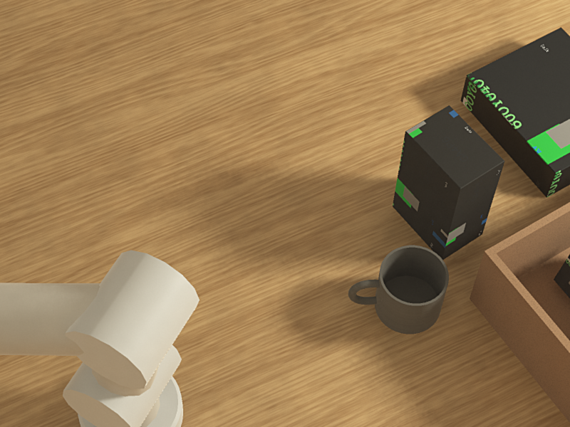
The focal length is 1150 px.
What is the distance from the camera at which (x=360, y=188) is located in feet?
5.092

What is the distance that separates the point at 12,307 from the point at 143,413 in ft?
0.719

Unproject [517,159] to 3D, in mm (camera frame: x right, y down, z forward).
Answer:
(318, -74, 1569)

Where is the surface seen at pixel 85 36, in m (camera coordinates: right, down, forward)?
(-0.293, -0.261, 1.689)

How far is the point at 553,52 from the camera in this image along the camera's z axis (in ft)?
5.278

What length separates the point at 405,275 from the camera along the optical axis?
1.474m

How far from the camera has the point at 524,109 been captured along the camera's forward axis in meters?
1.554

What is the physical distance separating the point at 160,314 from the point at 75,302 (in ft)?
0.278

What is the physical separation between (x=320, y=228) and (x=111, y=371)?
18.63 inches

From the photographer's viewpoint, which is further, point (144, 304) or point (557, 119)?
point (557, 119)

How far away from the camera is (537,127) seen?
1.538 metres

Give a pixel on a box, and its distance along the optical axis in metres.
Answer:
(529,107), 1.556 metres

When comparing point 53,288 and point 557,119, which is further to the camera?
point 557,119

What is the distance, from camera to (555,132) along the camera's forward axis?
153.4cm

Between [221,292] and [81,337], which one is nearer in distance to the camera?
[81,337]

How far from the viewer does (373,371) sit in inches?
55.46

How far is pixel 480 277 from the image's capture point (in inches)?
55.35

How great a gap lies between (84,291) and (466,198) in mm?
503
